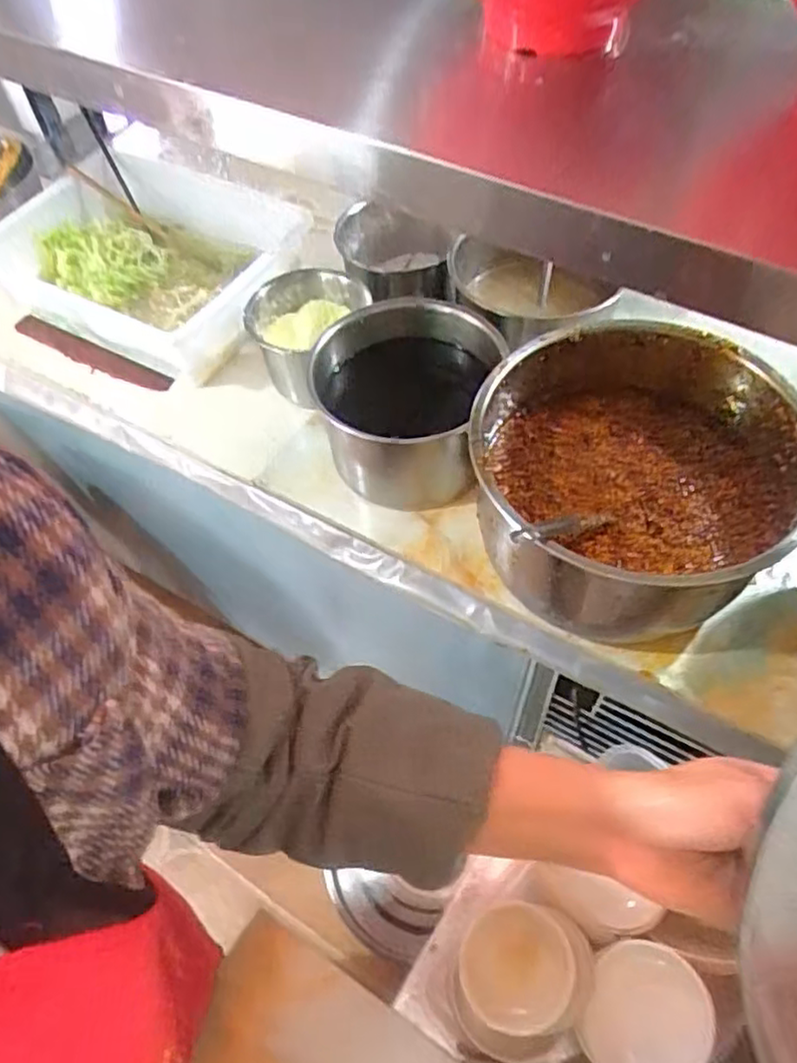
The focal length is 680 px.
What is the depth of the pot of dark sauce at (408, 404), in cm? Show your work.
Edge pixels: (408, 297), (408, 512)
Actual size ≈ 23.0 cm
Size in the image = 512 - 297 = 215 px
Distance from the camera = focal length · actual size / size in the image = 680 · 23.0 / 215 = 72.7 cm
